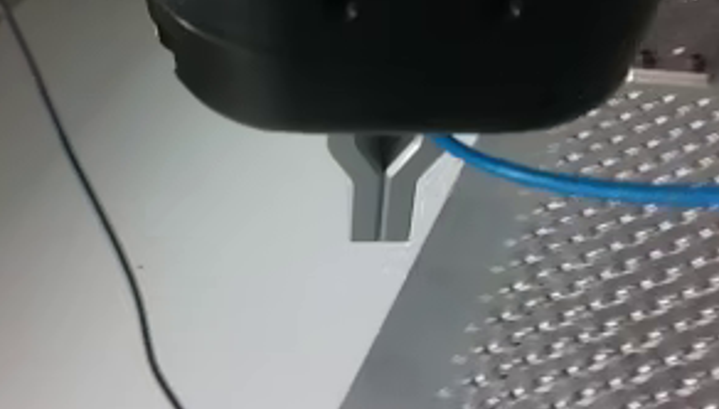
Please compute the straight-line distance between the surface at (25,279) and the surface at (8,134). 0.58 metres
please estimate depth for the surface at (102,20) 2.25 metres
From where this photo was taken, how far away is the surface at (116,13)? 2.25 metres
